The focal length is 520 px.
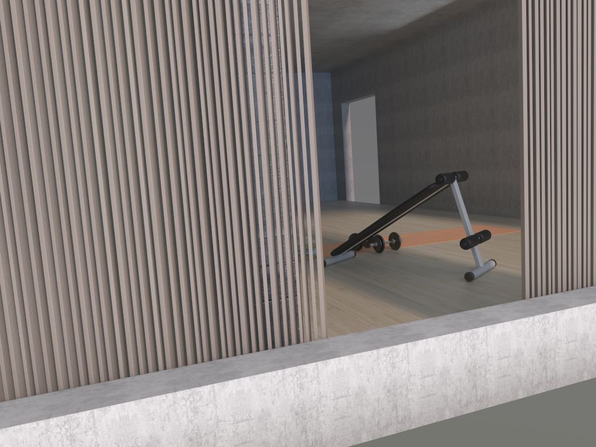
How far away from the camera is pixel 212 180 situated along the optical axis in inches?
67.1

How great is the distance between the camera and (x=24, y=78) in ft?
4.79

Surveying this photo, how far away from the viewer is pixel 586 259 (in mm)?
2315

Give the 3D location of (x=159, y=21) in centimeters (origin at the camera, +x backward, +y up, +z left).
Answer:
(-158, 62, 42)

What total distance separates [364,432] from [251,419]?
0.41m

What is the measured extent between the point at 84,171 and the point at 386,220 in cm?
277

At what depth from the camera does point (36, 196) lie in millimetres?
1502

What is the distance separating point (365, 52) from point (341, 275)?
6405 millimetres

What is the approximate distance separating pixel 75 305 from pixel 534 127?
6.16 ft

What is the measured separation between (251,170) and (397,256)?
121 inches

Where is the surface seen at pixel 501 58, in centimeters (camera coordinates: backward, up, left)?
(-652, 208, -257)

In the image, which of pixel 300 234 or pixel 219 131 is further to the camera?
pixel 300 234

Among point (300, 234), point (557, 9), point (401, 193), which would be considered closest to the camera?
point (300, 234)

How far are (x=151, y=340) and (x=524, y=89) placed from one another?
67.9 inches

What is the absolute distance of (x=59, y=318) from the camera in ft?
5.15

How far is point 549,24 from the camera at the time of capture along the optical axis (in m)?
2.11

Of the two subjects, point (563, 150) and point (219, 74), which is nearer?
point (219, 74)

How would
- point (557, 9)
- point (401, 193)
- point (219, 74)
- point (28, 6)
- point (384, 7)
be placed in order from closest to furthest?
point (28, 6), point (219, 74), point (557, 9), point (384, 7), point (401, 193)

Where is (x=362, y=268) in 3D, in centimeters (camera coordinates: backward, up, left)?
(-422, -36, -53)

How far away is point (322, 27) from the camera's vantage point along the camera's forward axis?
7.35 m

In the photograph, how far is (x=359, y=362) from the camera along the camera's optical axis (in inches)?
66.7

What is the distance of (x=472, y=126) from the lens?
23.4 feet

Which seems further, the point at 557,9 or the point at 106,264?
the point at 557,9
